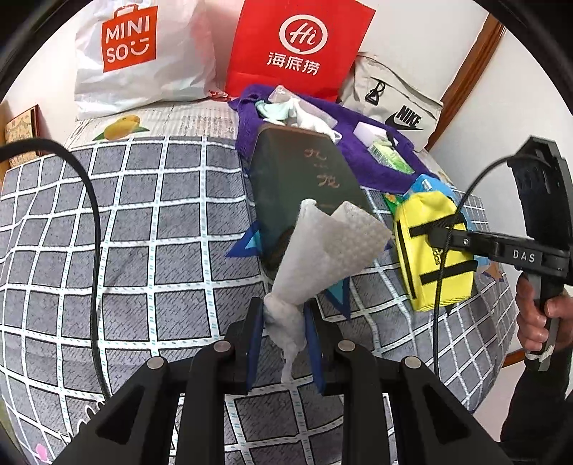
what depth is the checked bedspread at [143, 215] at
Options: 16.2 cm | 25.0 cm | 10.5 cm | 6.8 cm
16.2 cm
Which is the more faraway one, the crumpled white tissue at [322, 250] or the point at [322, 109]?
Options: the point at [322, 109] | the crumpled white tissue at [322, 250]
the point at [322, 109]
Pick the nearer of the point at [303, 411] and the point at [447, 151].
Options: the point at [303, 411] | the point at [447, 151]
the point at [303, 411]
